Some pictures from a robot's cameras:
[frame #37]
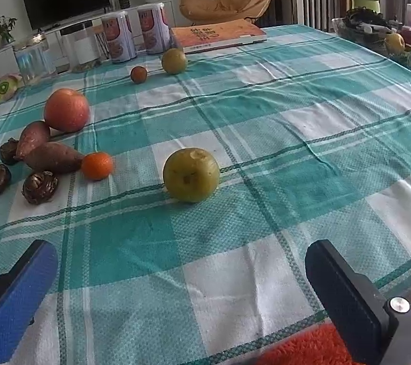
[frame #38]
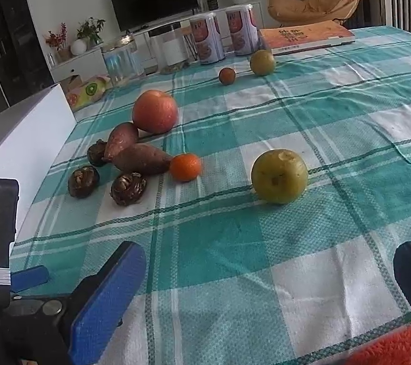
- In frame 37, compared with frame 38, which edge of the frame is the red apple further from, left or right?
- Right.
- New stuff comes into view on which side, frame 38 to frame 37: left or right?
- Right.
